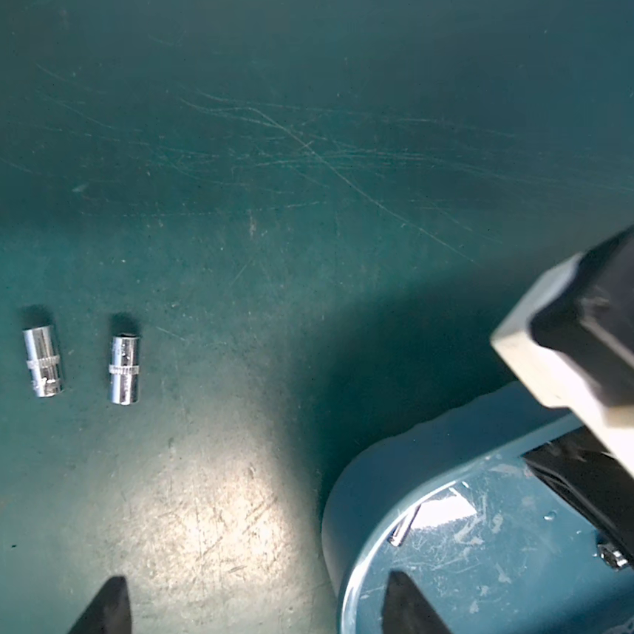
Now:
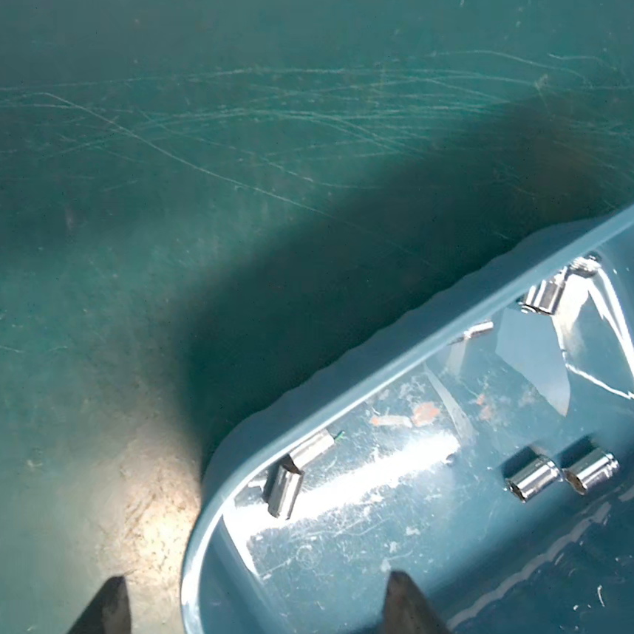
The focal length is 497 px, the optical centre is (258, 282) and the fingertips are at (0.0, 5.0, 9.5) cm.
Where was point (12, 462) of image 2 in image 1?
[156, 441]
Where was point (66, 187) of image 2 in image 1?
[255, 197]
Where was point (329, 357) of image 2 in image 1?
[460, 398]
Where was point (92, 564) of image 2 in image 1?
[208, 553]
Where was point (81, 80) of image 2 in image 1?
[287, 103]
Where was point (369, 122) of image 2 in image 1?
[531, 186]
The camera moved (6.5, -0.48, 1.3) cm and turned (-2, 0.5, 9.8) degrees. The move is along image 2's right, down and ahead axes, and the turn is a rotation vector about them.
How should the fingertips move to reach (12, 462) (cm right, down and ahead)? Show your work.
In image 1: (156, 441)
Lens distortion: small
Without the rotation = (156, 441) rotated by (2, -0.5, -9.8) degrees = (179, 438)
Disparity in x = 179 - 12 = 167 px
Pixels from centre = 179 - 258 = -79 px
Depth = (focal length * move right - pixels from centre * move ahead) / disparity = (497 * 6.5 - (-79) * 1.3) / 167 = (3230.5 - (-102.7)) / 167 = 3333.2 / 167 = 20.0 cm
Right of the camera ≈ -9.9 cm
Down from the camera ≈ 6.7 cm
From the fingertips = (right, down, depth) - fingertips = (-9.9, 6.7, 20.0) - (0.0, 5.0, 9.5) = (-9.9, 1.7, 10.5) cm
Would closing now pinch that exact spot? no
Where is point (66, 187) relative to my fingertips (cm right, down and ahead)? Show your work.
In image 1: (255, 197)
Lens distortion: small
Without the rotation = (255, 197) rotated by (2, -0.5, -9.8) degrees = (235, 181)
Disparity in x = 235 - 66 = 169 px
Pixels from centre = 235 - 258 = -23 px
Depth = (focal length * move right - pixels from centre * move ahead) / disparity = (497 * 6.5 - (-23) * 1.3) / 169 = (3230.5 - (-29.9)) / 169 = 3260.4 / 169 = 19.3 cm
Right of the camera ≈ -7.5 cm
Down from the camera ≈ -3.5 cm
From the fingertips = (right, down, depth) - fingertips = (-7.5, -3.5, 19.3) - (0.0, 5.0, 9.5) = (-7.5, -8.5, 9.8) cm
Would closing now pinch that exact spot? no
